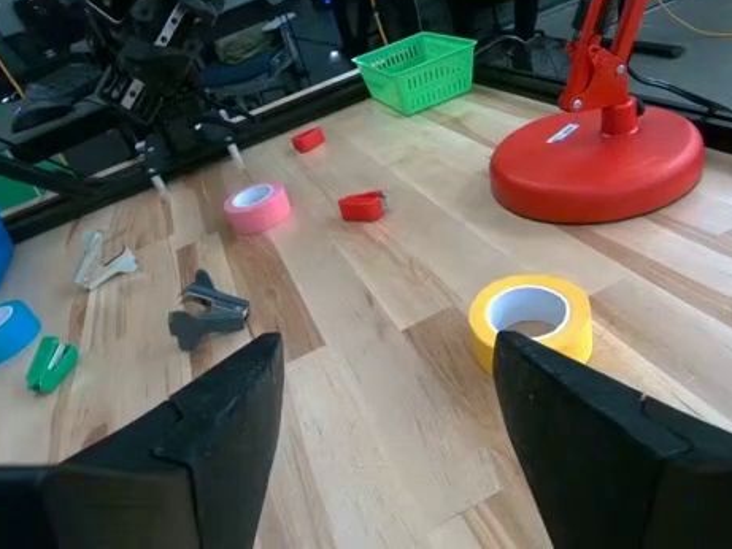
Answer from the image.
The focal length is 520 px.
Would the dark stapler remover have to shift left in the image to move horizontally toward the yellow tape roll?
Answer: no
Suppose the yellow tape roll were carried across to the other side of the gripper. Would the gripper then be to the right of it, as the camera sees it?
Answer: yes
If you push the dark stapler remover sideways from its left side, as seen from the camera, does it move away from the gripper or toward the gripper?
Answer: toward the gripper
